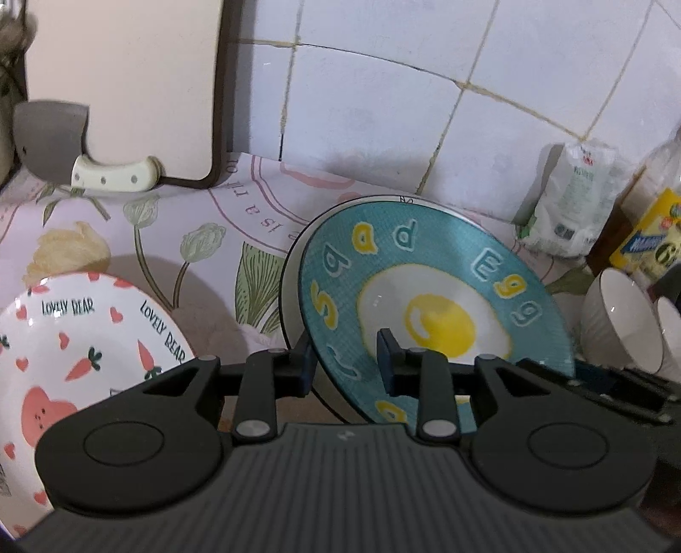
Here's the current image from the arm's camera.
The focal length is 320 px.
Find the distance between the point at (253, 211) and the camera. About 26.1 centimeters.
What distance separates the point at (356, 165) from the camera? About 30.7 centimeters.
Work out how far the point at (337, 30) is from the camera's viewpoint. About 20.7 centimeters.
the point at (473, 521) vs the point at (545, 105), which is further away The point at (545, 105).
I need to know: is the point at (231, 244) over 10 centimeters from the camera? Yep.
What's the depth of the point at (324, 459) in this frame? About 5.3 centimeters.
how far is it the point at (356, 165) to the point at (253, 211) About 11.4 centimeters.
